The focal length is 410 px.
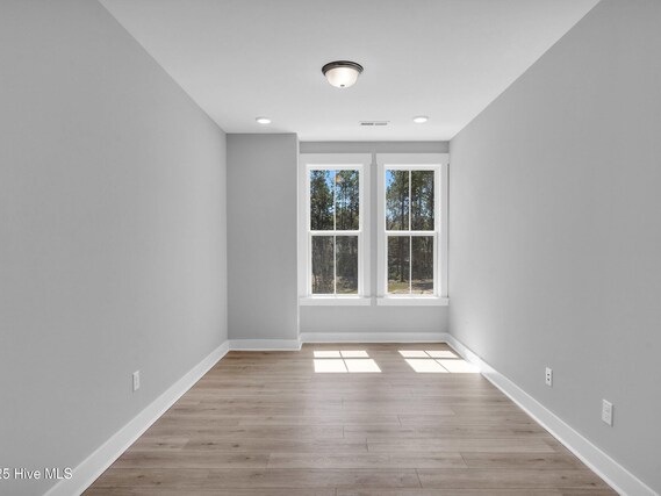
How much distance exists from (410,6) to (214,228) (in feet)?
9.74

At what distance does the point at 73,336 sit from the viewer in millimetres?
2063

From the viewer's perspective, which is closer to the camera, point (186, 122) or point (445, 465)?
point (445, 465)

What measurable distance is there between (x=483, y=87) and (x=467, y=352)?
2656 millimetres

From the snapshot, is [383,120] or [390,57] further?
[383,120]

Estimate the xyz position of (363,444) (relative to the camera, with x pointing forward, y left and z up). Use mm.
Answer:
(2535, -201, -1208)

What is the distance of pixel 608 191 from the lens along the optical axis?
84.2 inches

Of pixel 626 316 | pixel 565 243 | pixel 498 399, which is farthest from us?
pixel 498 399

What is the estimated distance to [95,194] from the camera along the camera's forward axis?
2.26 meters

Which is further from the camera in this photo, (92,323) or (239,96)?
(239,96)

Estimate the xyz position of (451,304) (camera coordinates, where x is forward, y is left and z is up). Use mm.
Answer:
(5140, -1517, -714)

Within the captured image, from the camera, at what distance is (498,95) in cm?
359

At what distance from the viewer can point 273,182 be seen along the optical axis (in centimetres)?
491

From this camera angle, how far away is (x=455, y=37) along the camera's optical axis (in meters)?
2.61

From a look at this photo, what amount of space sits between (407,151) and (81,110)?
12.6 ft

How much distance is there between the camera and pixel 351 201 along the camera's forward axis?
5.32 m

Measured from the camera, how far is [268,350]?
193 inches

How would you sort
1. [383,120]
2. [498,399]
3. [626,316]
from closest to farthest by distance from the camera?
[626,316] < [498,399] < [383,120]

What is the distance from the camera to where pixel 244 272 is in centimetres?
491

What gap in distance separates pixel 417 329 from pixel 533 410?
2.34 metres

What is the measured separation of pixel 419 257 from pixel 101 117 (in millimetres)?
3957

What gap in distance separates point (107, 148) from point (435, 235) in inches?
156

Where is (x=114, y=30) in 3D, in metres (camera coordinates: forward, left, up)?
(2.44, 1.26, 1.27)
